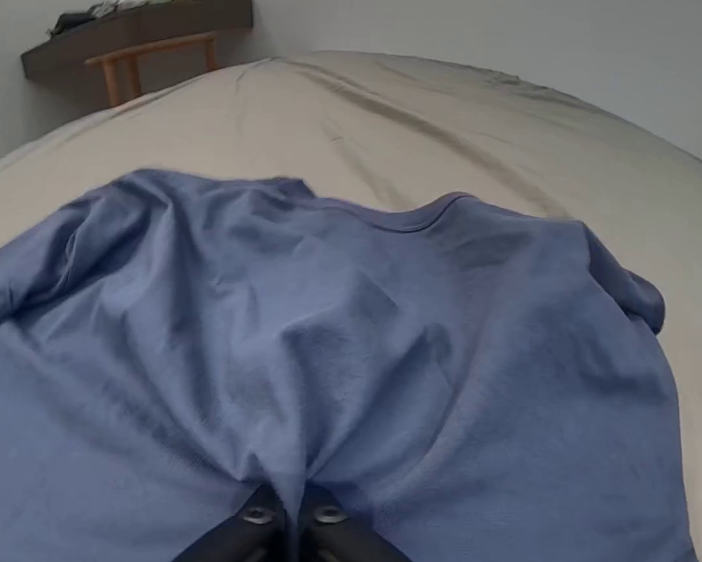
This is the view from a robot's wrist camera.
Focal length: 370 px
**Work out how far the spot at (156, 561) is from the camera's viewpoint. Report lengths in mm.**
83 mm

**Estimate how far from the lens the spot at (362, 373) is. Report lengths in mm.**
128 mm

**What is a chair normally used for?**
It is used for sitting on.

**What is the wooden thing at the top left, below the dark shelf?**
Part of a wooden chair

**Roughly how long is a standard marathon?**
About 42 kilometres

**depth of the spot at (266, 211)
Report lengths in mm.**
211 mm

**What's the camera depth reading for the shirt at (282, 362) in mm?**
124 mm

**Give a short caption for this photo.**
Gripper pinching fabric on a covered surface

